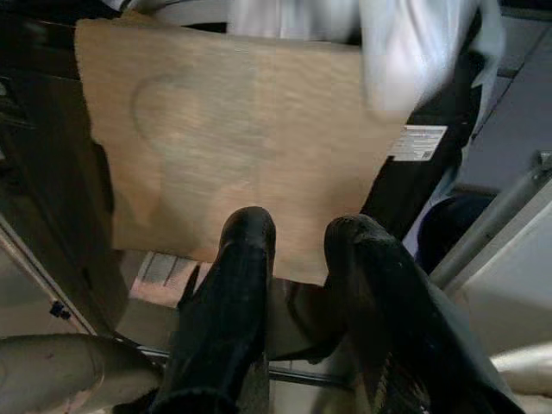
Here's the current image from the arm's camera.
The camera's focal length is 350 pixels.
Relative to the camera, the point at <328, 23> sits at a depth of 0.292 m.
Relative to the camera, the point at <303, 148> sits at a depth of 0.338 m.
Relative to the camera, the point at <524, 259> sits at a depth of 0.324 m.
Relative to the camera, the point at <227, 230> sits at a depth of 0.086 m.
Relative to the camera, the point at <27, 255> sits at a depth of 0.487 m.
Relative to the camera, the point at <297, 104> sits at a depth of 0.311 m.
